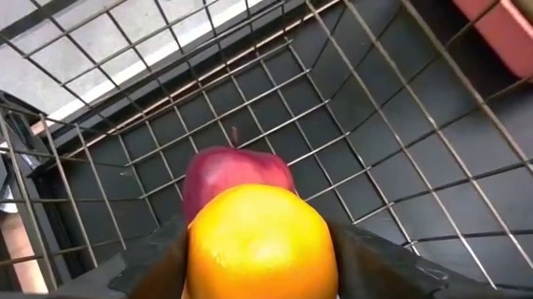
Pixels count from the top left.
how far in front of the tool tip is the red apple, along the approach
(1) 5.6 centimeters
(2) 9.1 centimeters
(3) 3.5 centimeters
(1) 5.6 centimeters
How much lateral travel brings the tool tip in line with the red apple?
left: 0.7 centimeters
